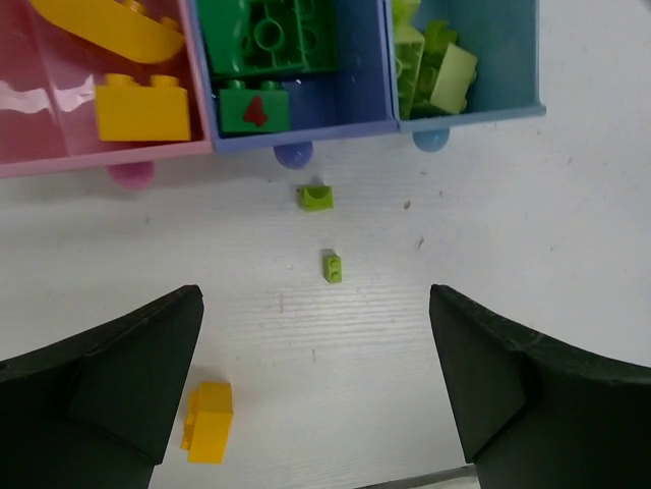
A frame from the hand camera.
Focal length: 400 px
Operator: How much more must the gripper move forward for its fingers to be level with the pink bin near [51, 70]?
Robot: 102 mm.
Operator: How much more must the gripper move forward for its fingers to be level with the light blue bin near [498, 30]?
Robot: 126 mm.
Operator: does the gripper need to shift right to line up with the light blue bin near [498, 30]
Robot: Yes.
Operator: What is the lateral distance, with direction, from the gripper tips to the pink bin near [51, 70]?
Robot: Left 125 mm.
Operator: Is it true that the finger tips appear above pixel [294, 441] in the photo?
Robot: Yes.
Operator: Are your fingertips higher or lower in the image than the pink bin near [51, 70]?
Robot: Lower.
